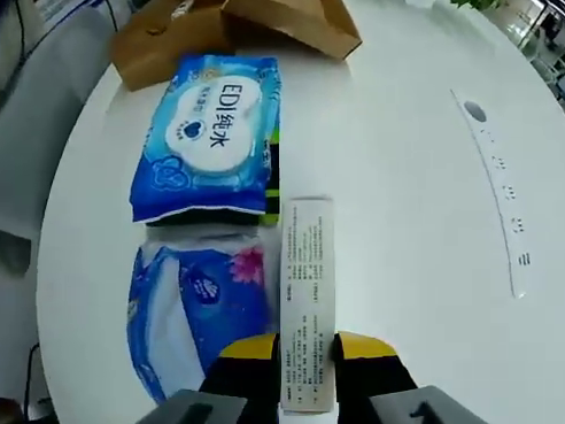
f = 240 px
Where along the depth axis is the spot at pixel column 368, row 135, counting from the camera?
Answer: 0.221 m
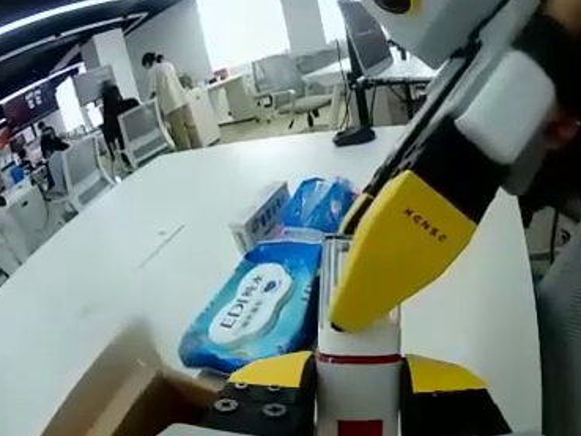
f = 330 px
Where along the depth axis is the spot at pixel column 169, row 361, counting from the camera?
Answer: 0.337 m
